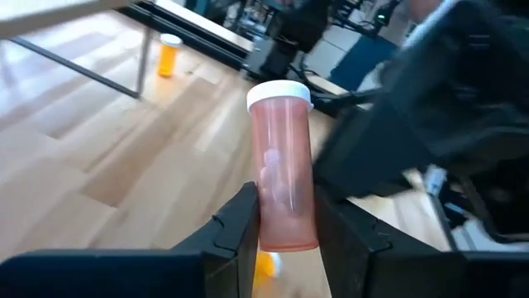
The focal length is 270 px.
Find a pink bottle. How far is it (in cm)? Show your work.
Position in the image: (278, 98)
Edges: (278, 80), (285, 250)
Size in the image = √((285 − 278)² + (250 − 80)²) = 170 px
Actual size ≈ 6.5 cm
Depth = focal length × actual size / size in the image = 270 × 6.5 / 170 = 10.3 cm
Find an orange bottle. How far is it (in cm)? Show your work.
Position in the image: (171, 41)
Edges: (167, 77), (171, 35)
Size in the image = √((171 − 167)² + (77 − 35)²) = 42 px
Actual size ≈ 6.5 cm
Depth = focal length × actual size / size in the image = 270 × 6.5 / 42 = 41.8 cm
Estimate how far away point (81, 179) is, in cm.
25.9
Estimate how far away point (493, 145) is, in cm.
9.9
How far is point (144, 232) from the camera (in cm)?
24.9
